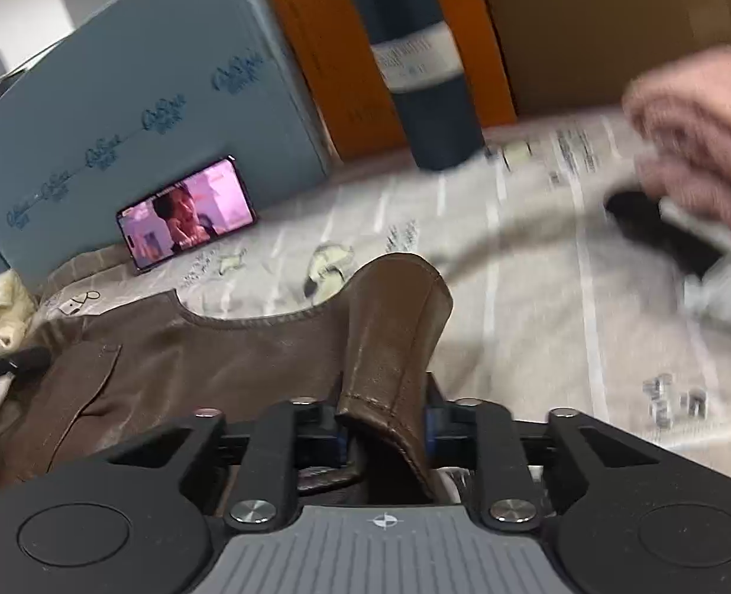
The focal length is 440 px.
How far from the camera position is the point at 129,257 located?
1.539 ft

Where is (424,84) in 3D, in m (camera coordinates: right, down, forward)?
(0.046, -0.168, 0.320)

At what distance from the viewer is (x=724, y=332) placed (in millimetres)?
137

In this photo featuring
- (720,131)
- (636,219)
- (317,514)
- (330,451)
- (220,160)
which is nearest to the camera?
(317,514)

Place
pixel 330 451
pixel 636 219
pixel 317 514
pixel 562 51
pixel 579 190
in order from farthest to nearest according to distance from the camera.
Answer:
pixel 562 51 → pixel 579 190 → pixel 636 219 → pixel 330 451 → pixel 317 514

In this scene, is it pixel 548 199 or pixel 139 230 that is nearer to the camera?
pixel 548 199

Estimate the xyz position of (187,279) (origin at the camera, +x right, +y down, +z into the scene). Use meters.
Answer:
(-0.162, -0.015, 0.380)

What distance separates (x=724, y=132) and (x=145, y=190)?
49.4 centimetres

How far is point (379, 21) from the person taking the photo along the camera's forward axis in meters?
0.295

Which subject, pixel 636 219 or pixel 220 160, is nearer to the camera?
pixel 636 219

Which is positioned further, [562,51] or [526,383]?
[562,51]

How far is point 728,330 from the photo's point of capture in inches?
5.36

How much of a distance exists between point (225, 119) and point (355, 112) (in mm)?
131

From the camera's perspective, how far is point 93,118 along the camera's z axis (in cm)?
37.8

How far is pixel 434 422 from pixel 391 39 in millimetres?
304

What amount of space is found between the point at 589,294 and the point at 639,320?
0.096 ft

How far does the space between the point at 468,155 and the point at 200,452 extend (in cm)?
33.7

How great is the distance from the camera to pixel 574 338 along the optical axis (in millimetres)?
172

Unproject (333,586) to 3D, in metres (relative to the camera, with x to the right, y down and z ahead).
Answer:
(-0.004, 0.033, 0.043)

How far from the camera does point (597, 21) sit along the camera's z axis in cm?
29.9

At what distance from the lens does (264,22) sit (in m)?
0.352

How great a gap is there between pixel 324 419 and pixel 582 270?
0.510 ft

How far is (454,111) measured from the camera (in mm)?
336
